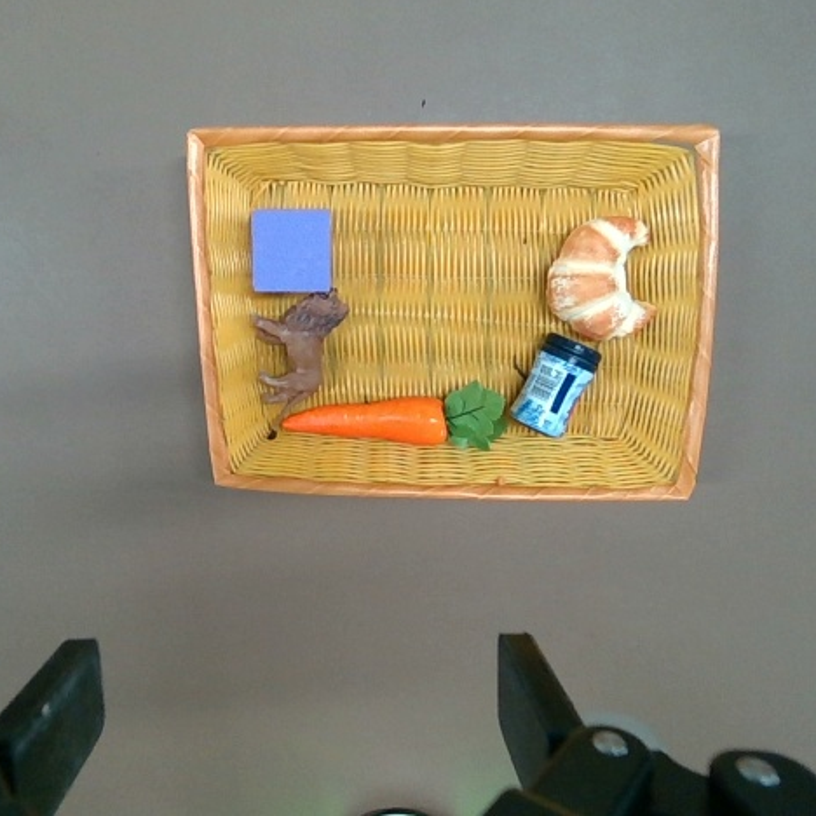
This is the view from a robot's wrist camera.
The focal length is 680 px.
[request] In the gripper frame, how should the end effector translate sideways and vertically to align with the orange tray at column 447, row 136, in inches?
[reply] 3.4 in to the right / 8.4 in up
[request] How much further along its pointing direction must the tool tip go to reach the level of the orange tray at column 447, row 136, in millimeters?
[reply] 352 mm
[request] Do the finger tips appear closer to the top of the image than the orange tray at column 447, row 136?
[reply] no
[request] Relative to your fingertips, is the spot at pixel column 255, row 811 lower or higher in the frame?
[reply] lower
